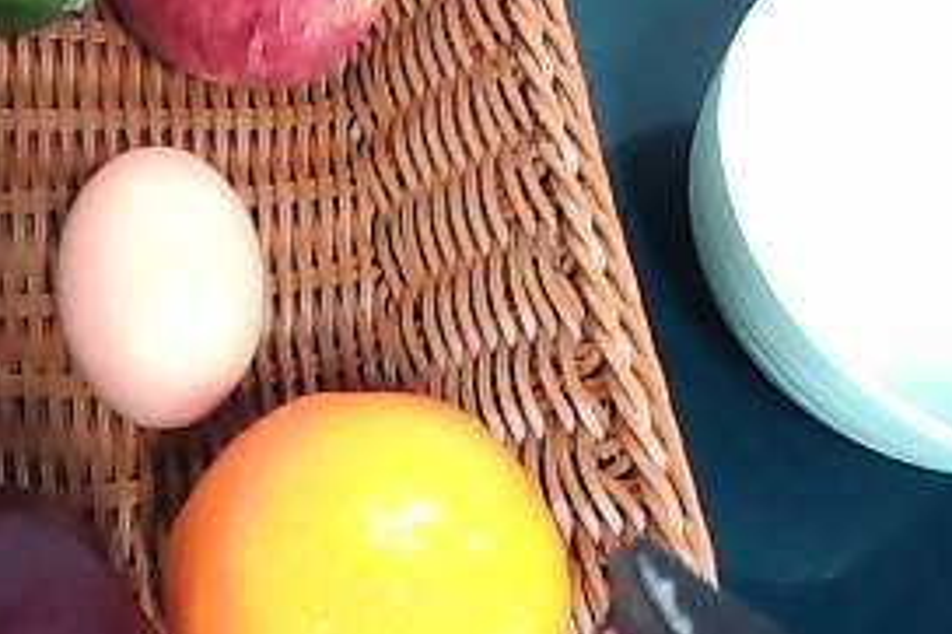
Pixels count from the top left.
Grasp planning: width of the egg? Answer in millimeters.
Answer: around 43 millimeters
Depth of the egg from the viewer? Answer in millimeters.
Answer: around 322 millimeters
